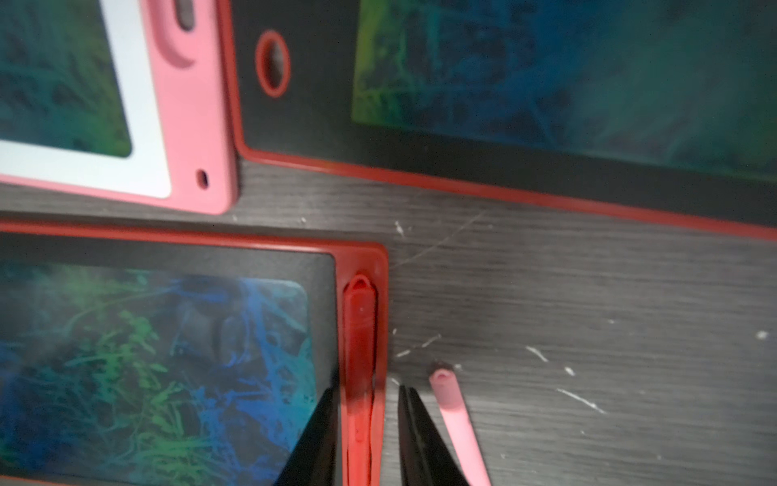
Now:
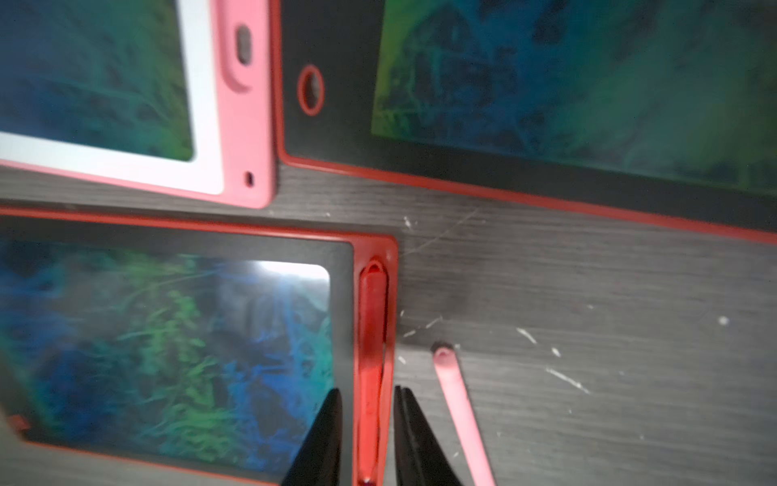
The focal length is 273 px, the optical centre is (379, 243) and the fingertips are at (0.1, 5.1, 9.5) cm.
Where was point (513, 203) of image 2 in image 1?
[527, 205]
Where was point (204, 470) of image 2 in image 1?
out of view
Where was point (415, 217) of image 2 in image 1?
[408, 222]
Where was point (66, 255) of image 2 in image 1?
out of view
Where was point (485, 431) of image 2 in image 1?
[488, 454]
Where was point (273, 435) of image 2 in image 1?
[253, 462]
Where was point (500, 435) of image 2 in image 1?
[504, 457]
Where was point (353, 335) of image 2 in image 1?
[338, 358]
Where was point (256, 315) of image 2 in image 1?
[225, 337]
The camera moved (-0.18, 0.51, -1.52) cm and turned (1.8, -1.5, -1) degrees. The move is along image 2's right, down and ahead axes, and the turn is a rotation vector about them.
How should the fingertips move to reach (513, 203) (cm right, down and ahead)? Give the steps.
Same point in image 1: (527, 205)
Lens distortion: small
With the camera's turn undone = (527, 205) rotated by (-1.8, 1.5, 1) degrees = (536, 216)
Shift in x = 536 - 513 = 23 px
Pixels from centre = 536 - 379 = 157 px
Depth = (focal length * move right - pixels from centre * move ahead) / shift = (273 * (-0.18) - 157 * (-1.52)) / 23 = (-49.14 - (-238.64)) / 23 = 189.5 / 23 = 8.2 cm
Right of the camera = (x - centre x) * depth / focal length = (513 - 379) * 8.2 / 273 = 4.0 cm
Down from the camera = (y - centre y) * depth / focal length = (203 - 243) * 8.2 / 273 = -1.2 cm
Offset = (right, down, depth) - fingertips = (4.0, -1.2, 8.2) - (0.1, 5.1, 9.5) = (3.9, -6.3, -1.3) cm
If I closed now, would that point be between the fingertips? no
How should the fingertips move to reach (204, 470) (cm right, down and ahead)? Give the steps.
Same point in image 1: out of view, so can't triangulate
Depth by eye: about 15.1 cm
Right of the camera: about -9.7 cm
Down from the camera: about 11.7 cm
Offset = (right, down, depth) - fingertips = (-9.7, 11.7, 15.1) - (0.1, 5.1, 9.5) = (-9.8, 6.6, 5.6) cm
If I closed now, would that point be between the fingertips? no
